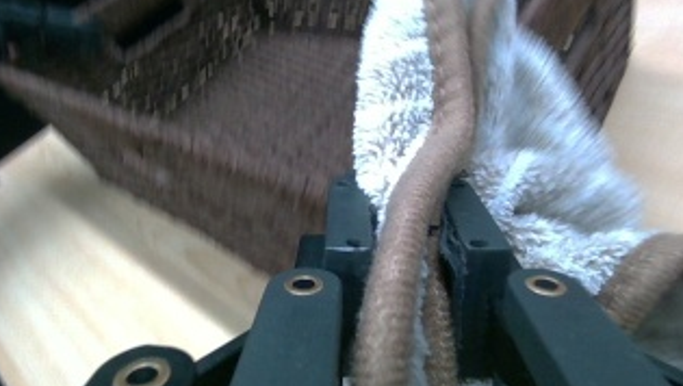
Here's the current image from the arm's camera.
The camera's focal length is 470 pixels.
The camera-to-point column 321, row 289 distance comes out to 0.071 m.
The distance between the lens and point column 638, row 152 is 0.261 m.
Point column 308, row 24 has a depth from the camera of 0.468 m.
